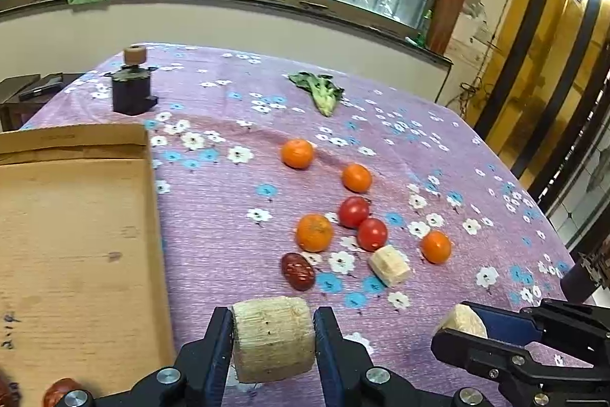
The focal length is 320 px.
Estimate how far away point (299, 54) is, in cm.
124.7
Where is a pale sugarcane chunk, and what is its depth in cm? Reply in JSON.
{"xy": [273, 338], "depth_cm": 11.0}
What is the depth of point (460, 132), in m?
0.648
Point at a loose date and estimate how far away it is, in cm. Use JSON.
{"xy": [298, 271], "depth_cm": 23.2}
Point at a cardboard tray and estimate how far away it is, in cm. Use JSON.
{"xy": [31, 226], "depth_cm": 20.8}
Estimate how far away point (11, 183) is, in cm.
23.2
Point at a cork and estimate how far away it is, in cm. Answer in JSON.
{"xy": [134, 55], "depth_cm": 33.8}
